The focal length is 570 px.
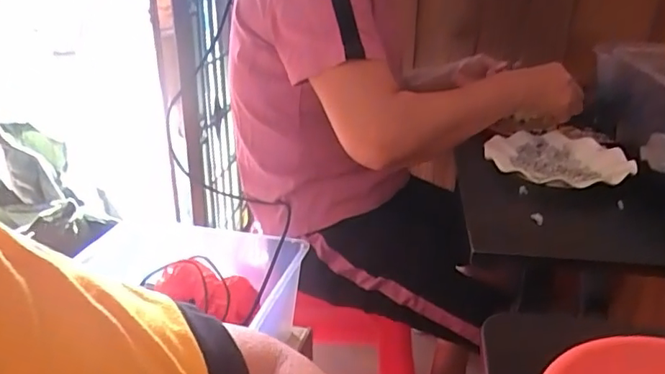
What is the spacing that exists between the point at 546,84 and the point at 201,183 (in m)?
0.929

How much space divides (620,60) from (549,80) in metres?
0.237

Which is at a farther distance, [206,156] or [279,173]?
[206,156]

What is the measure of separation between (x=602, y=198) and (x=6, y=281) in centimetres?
66.4

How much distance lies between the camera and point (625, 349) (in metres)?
0.409

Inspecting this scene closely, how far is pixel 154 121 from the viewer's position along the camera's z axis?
1.428m

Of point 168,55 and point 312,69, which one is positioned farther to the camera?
point 168,55

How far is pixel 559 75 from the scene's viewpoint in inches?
31.79

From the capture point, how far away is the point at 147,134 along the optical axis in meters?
1.472

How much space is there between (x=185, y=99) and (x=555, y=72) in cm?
85.2

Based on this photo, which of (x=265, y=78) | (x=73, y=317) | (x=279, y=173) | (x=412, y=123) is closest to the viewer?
(x=73, y=317)

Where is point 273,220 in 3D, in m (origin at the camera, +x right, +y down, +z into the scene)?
(-0.098, 0.056, 0.949)

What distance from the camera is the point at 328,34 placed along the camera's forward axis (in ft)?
2.159

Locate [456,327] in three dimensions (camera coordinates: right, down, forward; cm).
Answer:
(19.7, 22.3, 90.7)

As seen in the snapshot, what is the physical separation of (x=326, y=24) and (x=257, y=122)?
26.2 centimetres

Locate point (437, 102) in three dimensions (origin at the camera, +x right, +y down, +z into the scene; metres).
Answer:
(0.128, -0.103, 0.697)

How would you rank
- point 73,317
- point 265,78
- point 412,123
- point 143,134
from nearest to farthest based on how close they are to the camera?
point 73,317 → point 412,123 → point 265,78 → point 143,134

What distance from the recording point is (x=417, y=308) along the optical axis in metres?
0.908

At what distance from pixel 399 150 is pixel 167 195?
0.936 meters

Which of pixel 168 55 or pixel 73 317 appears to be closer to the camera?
pixel 73 317

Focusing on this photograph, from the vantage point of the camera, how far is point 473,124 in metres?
0.725

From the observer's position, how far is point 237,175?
171.3 centimetres

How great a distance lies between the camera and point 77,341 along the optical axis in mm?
210
